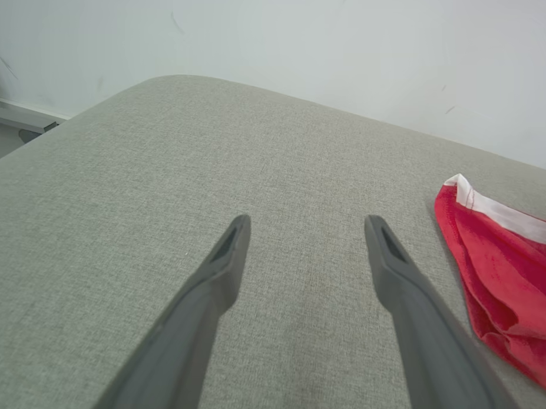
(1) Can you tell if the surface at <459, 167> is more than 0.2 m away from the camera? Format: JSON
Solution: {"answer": true}
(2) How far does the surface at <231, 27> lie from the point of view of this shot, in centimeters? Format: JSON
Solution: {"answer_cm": 52.7}
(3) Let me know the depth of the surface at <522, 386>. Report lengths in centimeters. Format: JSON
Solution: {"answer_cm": 14.5}
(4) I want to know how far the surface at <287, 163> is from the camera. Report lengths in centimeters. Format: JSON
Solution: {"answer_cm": 26.1}
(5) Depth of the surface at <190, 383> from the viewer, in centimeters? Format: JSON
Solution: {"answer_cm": 6.4}
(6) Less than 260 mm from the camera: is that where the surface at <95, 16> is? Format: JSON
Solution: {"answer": false}
